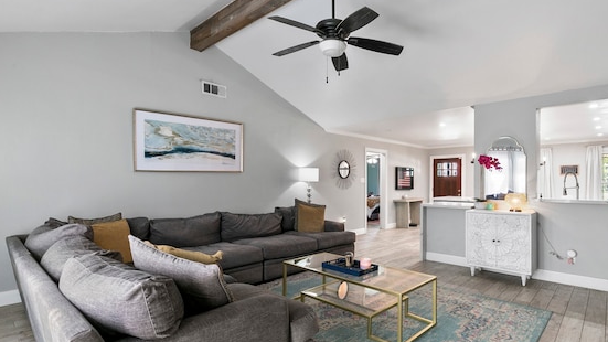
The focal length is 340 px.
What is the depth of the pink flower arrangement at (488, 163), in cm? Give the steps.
Edges: (477, 159), (502, 167)
Actual size ≈ 35.1 cm
Size in pixels = √((502 − 477)² + (167 − 159)²) = 26 px
Distance from the camera = focal length × actual size / size in pixels = 340 × 35.1 / 26 = 459.0 cm
